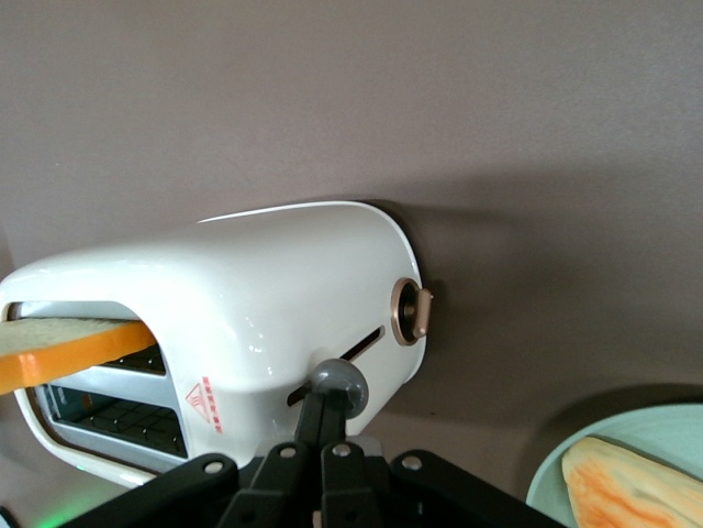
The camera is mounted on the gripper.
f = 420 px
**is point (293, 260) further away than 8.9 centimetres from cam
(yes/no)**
yes

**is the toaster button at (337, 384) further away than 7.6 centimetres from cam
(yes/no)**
yes

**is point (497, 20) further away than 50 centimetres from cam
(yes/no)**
no

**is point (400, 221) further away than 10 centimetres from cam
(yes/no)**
yes

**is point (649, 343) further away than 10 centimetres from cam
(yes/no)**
yes

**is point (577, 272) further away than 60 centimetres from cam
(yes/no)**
no

